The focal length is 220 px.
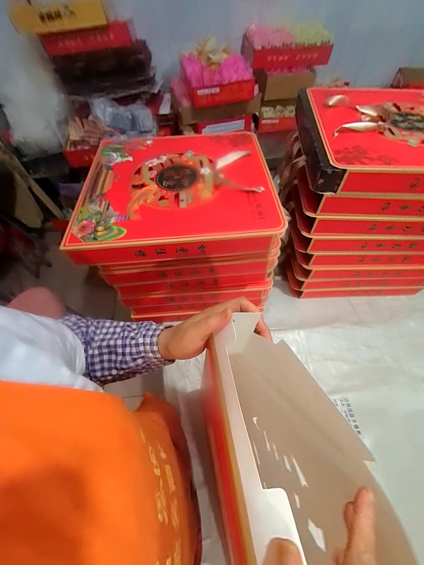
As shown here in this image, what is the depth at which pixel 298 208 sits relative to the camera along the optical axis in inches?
24.45

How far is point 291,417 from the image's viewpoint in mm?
301

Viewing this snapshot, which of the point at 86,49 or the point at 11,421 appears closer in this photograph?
the point at 11,421

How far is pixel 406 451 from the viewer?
1.819ft

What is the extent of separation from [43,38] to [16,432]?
5.221ft

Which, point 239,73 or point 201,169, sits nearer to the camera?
point 201,169

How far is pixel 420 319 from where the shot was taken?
0.749 metres

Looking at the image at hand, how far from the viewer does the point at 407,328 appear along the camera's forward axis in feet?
2.417

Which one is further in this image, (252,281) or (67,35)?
(67,35)

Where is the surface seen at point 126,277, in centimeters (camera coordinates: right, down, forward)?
(-22.2, -1.2, 58.1)

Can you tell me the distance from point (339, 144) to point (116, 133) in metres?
0.982

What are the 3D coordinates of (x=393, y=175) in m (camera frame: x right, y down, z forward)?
(0.383, -0.226, 0.466)

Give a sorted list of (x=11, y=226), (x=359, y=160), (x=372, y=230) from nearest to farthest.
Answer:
1. (x=359, y=160)
2. (x=372, y=230)
3. (x=11, y=226)

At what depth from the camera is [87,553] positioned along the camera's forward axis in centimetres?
14.7

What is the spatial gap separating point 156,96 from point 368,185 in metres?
1.314

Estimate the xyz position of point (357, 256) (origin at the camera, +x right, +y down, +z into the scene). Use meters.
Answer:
(0.428, -0.074, 0.648)

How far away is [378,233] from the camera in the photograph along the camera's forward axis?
0.582 meters

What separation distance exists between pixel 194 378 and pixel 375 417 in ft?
1.695

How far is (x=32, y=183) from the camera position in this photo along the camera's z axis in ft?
4.571

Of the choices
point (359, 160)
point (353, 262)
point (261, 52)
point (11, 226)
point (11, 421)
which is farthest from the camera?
point (11, 226)

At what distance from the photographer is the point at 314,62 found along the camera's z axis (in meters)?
1.196

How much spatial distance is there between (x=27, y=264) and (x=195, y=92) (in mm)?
1486

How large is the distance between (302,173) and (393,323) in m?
0.594
